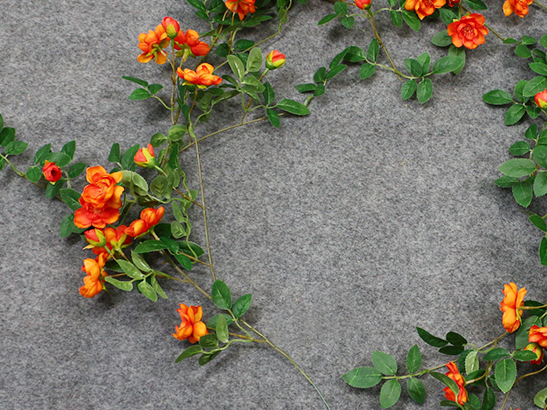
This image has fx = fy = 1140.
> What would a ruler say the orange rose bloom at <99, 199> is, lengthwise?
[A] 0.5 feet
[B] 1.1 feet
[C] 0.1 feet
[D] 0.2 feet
[D]
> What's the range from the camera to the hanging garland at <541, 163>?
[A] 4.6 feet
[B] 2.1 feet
[A]
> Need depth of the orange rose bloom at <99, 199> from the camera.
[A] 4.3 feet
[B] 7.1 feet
[A]
